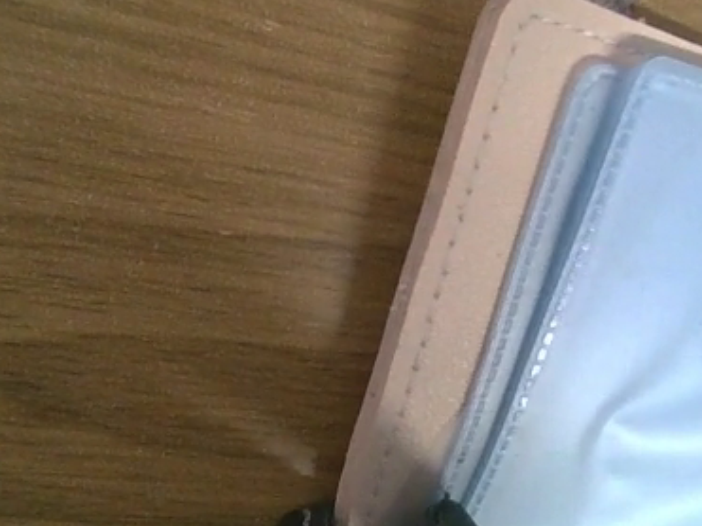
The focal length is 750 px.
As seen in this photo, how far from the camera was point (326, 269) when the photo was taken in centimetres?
8.6

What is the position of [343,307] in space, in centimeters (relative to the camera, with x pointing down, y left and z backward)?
(0.5, 0.1, -8.8)

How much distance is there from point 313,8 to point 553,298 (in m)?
0.044

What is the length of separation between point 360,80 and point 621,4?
3.3 cm

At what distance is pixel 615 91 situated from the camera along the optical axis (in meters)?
0.088

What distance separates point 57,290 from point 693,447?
8.6cm

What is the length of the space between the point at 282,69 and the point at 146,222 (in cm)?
2.2

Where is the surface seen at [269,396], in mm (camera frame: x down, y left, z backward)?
(16, 10, -89)

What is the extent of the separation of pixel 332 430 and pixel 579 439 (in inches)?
1.31

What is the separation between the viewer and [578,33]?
3.39 inches

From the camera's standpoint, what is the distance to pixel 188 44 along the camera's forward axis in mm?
76

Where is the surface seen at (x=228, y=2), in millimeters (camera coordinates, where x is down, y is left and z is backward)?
(-26, 12, -75)

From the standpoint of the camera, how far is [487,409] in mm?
93

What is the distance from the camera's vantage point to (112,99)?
7.5cm

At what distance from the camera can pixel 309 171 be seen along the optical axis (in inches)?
3.25

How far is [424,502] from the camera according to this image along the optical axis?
9.5cm

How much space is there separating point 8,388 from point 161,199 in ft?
0.087

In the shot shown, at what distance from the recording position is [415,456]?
9.3 centimetres

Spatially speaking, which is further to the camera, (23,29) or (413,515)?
(413,515)

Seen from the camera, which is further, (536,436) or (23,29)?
(536,436)
